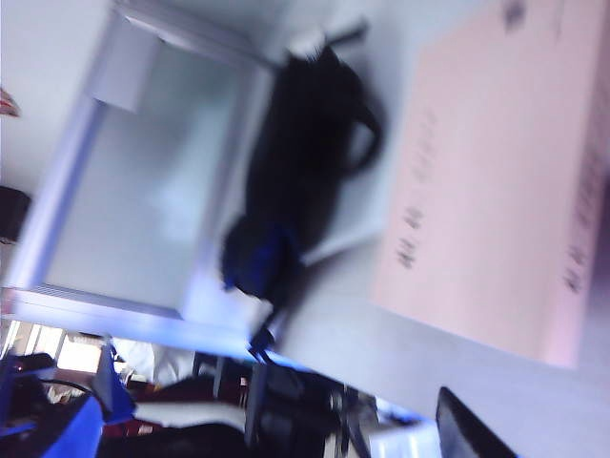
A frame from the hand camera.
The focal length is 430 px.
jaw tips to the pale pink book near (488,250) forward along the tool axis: 12.7 centimetres
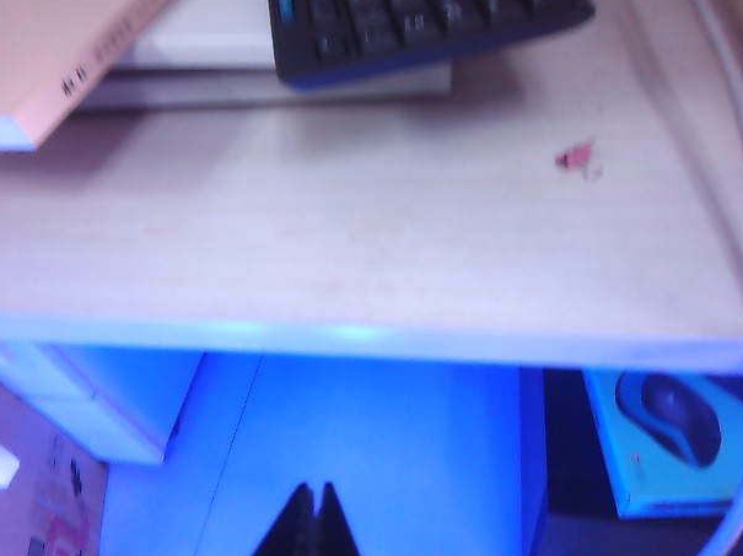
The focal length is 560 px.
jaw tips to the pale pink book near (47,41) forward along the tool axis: 25.6 centimetres
